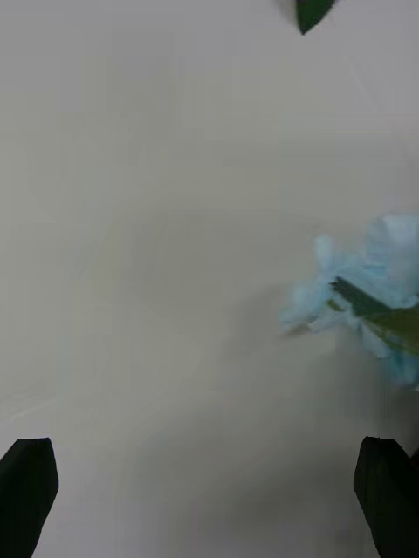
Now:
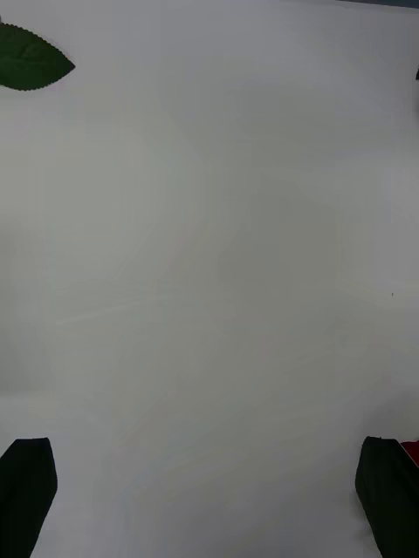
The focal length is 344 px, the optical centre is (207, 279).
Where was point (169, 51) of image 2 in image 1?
out of view
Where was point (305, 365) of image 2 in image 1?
[250, 417]
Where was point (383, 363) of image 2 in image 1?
[354, 365]
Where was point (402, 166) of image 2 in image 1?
[284, 87]
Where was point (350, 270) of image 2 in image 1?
[264, 262]
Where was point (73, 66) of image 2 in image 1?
out of view
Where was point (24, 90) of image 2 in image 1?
out of view
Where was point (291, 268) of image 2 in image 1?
[183, 296]
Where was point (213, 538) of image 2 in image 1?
out of view
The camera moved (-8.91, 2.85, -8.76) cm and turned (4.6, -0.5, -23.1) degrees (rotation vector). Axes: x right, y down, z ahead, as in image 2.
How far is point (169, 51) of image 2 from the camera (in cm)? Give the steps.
In image 1: out of view, so can't triangulate
Depth by eye ≈ 30.3 cm
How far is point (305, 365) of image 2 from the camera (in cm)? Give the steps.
In image 1: (250, 417)
Lens distortion: small
Corrected for the turn = (250, 417) rotated by (-4.6, 0.5, 23.1) degrees = (189, 456)
Disparity in x = 189 - 305 = -116 px
Pixels from centre = 189 - 207 = -18 px
Depth = (focal length × move right - pixels from centre × move ahead) / disparity = (344 × (-8.91) - (-18) × (-8.76)) / (-116) = (-3065.04 - 157.68) / (-116) = -3222.72 / (-116) = 27.8 cm
